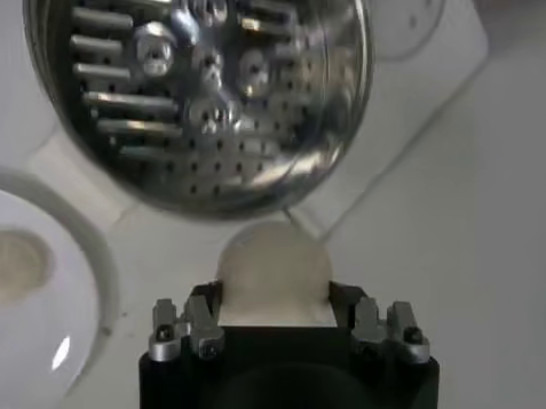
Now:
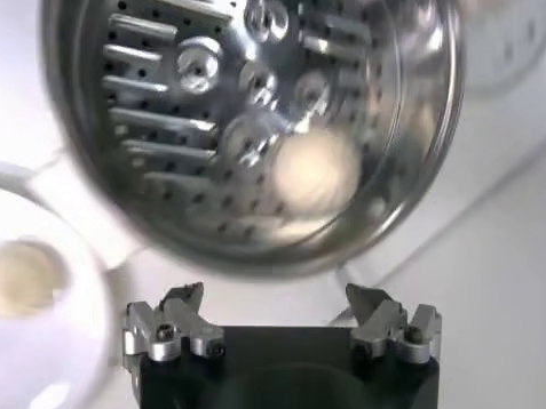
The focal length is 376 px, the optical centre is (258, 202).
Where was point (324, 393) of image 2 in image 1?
on the gripper
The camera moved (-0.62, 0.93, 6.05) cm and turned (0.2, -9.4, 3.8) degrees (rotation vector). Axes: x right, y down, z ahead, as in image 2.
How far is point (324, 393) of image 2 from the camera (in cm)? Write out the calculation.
Match in image 1: it moves with the camera, so can't triangulate
Depth ≈ 12.5 cm
